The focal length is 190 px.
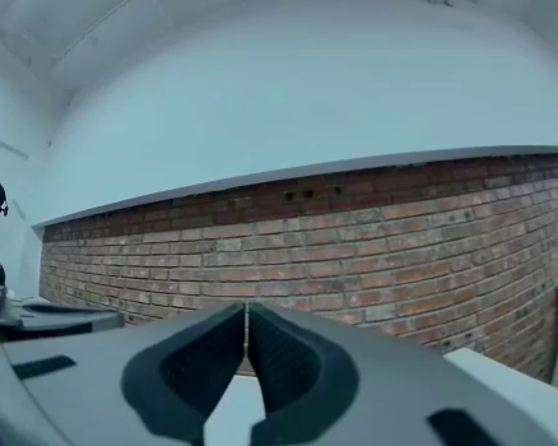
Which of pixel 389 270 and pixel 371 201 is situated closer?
pixel 389 270

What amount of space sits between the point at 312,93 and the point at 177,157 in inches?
24.70

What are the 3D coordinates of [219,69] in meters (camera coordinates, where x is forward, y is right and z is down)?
(0.798, -0.289, -0.810)

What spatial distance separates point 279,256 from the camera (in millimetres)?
719

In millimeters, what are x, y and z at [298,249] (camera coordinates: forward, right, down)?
(715, 74, 97)

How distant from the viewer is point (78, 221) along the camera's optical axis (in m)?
0.95

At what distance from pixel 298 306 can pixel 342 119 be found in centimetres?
69.3

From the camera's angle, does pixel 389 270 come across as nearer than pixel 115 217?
Yes

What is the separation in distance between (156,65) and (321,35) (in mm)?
1136

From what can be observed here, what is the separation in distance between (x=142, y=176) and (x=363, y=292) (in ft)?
3.41

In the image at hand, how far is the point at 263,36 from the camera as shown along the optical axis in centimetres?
81.4

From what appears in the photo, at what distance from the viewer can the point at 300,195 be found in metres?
0.76

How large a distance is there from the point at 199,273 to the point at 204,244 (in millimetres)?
126

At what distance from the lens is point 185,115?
762 mm

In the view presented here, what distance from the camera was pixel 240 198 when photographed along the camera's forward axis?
2.594 ft

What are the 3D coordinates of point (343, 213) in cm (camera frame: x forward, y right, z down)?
(71.8, 24.2, -3.4)

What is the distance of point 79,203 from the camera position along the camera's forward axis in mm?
796

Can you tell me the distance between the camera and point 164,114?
792mm

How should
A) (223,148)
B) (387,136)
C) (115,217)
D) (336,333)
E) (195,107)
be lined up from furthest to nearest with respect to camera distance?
(115,217), (195,107), (223,148), (387,136), (336,333)

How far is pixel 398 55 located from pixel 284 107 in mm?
658

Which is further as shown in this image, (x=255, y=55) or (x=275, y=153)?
(x=255, y=55)

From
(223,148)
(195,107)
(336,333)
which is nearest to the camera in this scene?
(336,333)

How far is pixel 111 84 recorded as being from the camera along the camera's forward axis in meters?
1.03
